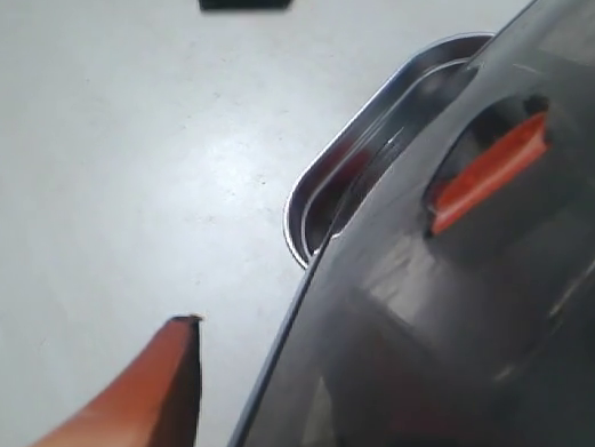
> What's the distance from my viewpoint to the spot at column 144, row 189?
The spot at column 144, row 189 is at a depth of 16.5 inches.
> what depth is the spot at column 195, row 266 at
Looking through the camera, the spot at column 195, row 266 is about 14.5 inches away.
> Find the depth of the spot at column 10, row 263.
Looking through the camera, the spot at column 10, row 263 is about 17.1 inches away.
> Work out whether the spot at column 265, row 213 or the spot at column 71, row 8 is the more distant one.
When the spot at column 265, row 213 and the spot at column 71, row 8 are compared by camera distance, the farther is the spot at column 71, row 8.
> Tell me how far into the scene the spot at column 217, row 213 sits, measured from the camera.
The photo places the spot at column 217, row 213 at a depth of 15.1 inches.
> I'm wondering how far the spot at column 10, row 263 is from the spot at column 71, row 8.
The spot at column 71, row 8 and the spot at column 10, row 263 are 11.6 inches apart.
> Could you tell me how far apart the spot at column 217, row 213 and the spot at column 144, row 189 really are?
The spot at column 144, row 189 lies at a distance from the spot at column 217, row 213 of about 2.9 inches.
